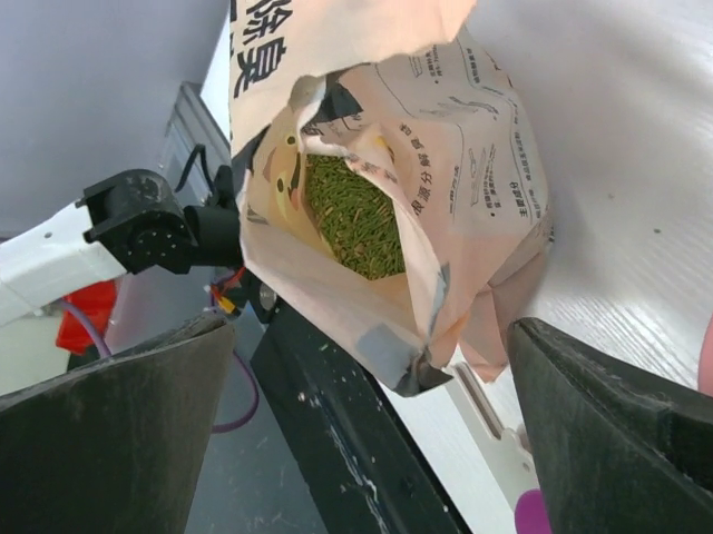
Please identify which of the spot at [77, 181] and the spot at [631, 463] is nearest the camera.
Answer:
The spot at [631, 463].
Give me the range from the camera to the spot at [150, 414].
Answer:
I'd say 10.0 cm.
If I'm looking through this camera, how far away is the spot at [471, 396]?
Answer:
Looks like 31.2 cm.
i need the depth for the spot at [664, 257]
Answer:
The camera is 22.9 cm from the spot at [664, 257].
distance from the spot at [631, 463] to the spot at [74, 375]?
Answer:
About 10.3 cm.
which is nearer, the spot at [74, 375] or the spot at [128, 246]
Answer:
The spot at [74, 375], I think.
